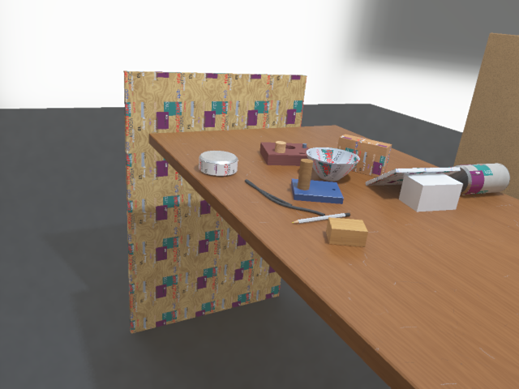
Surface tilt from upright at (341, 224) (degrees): 89
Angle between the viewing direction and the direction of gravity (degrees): 68
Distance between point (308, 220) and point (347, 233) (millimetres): 92
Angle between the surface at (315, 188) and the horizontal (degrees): 0
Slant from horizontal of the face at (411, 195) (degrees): 90
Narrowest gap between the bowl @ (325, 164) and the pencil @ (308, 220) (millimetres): 153
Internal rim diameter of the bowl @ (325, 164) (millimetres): 116
